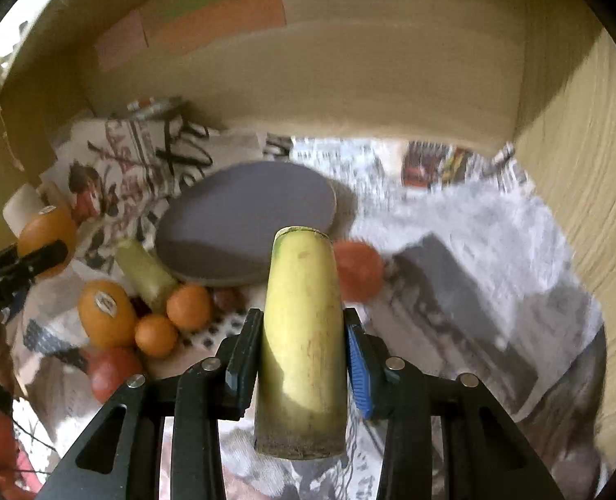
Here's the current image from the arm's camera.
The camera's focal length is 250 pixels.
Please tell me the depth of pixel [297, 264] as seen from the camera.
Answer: It's about 114mm away.
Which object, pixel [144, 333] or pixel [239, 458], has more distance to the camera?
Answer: Pixel [144, 333] is deeper.
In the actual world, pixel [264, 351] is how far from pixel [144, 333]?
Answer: They're about 116mm apart.
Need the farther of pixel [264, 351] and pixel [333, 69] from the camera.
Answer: Probably pixel [333, 69].
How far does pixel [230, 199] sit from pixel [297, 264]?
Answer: It's about 200mm.
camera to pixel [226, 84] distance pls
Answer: 302mm from the camera.
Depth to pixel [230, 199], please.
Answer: The depth is 282mm.
